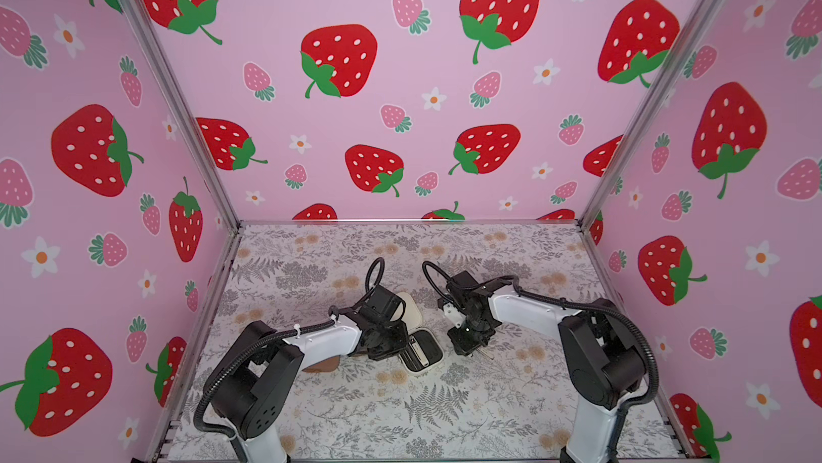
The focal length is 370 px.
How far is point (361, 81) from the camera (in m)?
0.914
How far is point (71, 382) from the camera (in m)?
0.635
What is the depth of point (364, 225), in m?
1.231
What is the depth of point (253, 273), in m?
1.103
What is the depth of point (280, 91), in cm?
93.8
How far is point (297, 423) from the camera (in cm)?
83.3
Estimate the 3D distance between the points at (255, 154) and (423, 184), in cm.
50.6
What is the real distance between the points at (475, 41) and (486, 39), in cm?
2.6
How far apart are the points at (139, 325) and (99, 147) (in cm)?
37.2
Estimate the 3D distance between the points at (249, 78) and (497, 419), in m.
1.002
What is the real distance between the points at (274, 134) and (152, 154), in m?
0.318
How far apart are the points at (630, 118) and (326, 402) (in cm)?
107.7
